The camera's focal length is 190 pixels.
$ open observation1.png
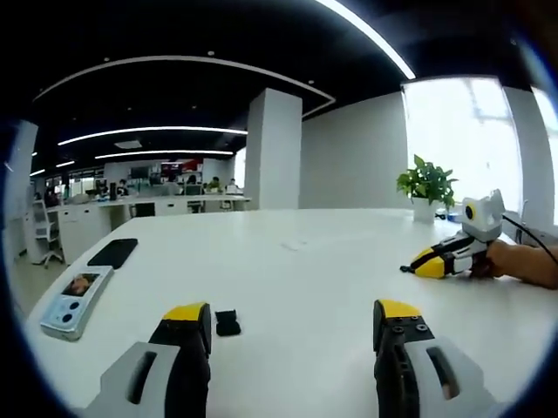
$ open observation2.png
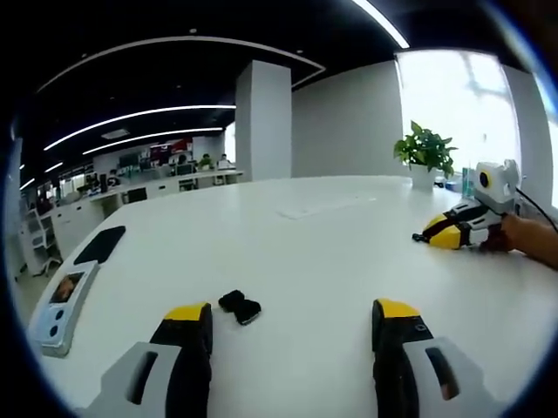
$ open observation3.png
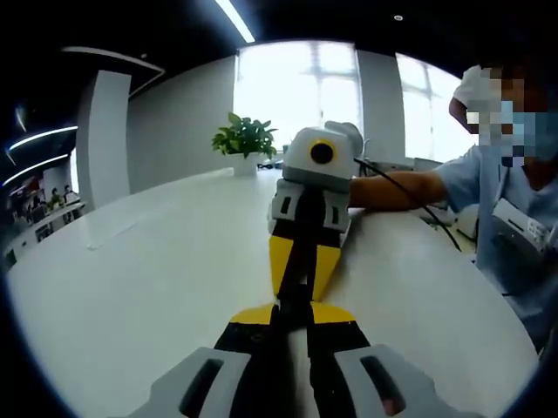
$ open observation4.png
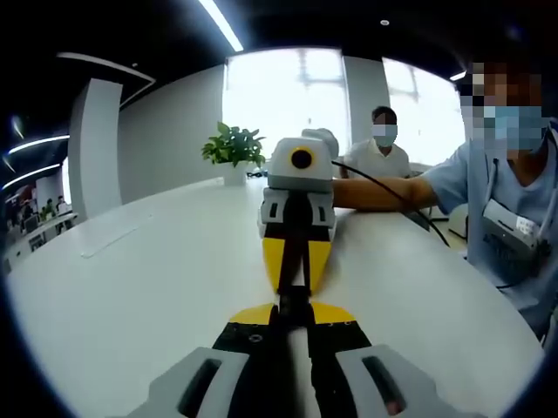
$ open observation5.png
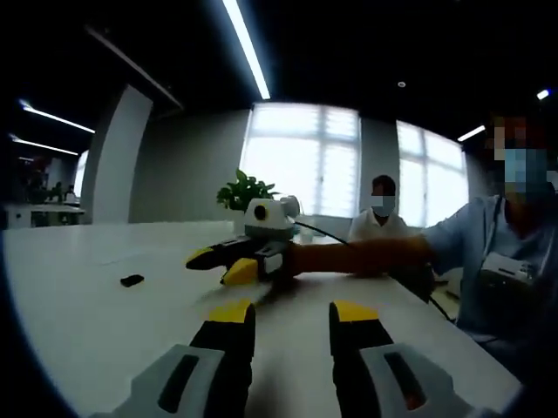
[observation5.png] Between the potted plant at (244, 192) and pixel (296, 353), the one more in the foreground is pixel (296, 353).
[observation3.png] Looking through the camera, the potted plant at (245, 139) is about 0.87 m away.
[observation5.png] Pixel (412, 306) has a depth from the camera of 0.22 m.
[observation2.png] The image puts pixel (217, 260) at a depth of 0.19 m.
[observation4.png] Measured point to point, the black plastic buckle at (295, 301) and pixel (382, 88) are 2.88 m apart.
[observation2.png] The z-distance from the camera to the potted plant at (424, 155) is 0.66 m.
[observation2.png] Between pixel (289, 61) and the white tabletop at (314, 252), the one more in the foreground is the white tabletop at (314, 252).
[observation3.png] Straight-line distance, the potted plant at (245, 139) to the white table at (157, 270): 0.85 m.
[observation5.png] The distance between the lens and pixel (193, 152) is 2.59 m.
